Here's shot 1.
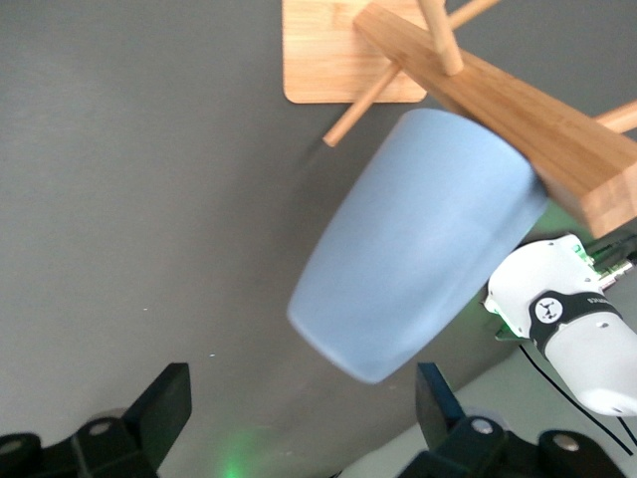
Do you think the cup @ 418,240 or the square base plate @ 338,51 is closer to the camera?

the cup

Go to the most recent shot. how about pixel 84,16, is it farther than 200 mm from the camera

yes

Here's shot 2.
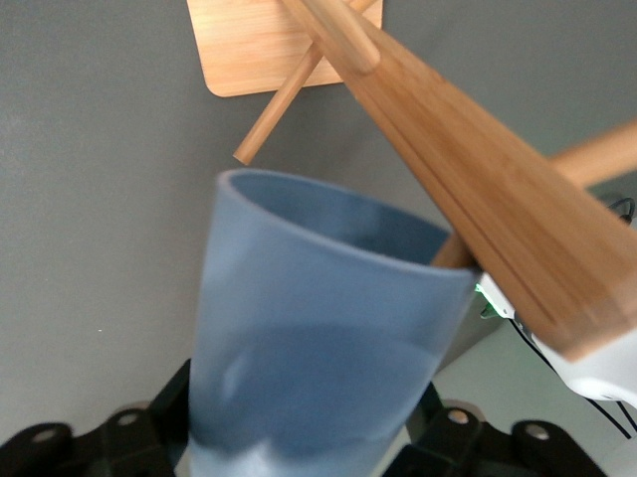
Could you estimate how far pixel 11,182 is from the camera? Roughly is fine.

around 368 mm

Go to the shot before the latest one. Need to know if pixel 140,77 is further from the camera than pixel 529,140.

yes

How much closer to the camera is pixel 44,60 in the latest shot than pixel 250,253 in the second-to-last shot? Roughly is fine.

241 mm

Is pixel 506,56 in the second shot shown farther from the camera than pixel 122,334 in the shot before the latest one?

no

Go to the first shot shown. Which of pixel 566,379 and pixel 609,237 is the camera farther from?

pixel 609,237

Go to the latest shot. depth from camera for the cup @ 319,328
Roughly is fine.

around 84 mm

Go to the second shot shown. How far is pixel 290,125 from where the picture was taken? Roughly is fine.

around 395 mm

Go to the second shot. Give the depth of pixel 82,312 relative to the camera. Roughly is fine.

around 503 mm

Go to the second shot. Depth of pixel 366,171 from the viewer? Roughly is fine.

around 457 mm

